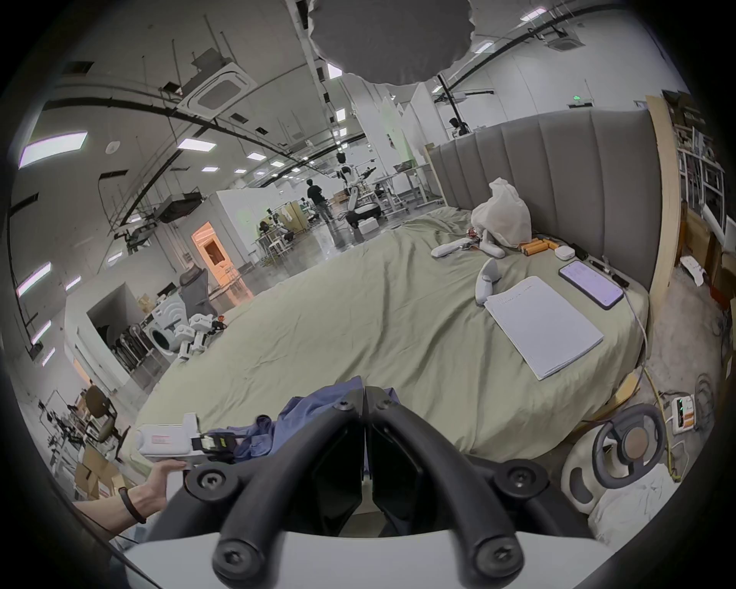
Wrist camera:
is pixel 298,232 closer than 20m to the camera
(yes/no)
yes
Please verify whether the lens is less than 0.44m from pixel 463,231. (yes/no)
no
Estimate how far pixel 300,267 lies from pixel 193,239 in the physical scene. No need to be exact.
Somewhere around 5.5m.
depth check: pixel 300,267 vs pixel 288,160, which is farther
Pixel 288,160 is the more distant one.
